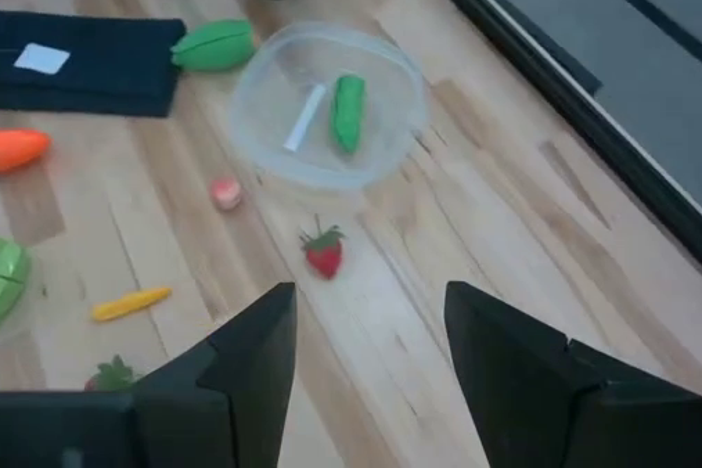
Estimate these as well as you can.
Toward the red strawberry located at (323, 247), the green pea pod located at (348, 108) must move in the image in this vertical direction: down.
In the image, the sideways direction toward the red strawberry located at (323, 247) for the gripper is left.
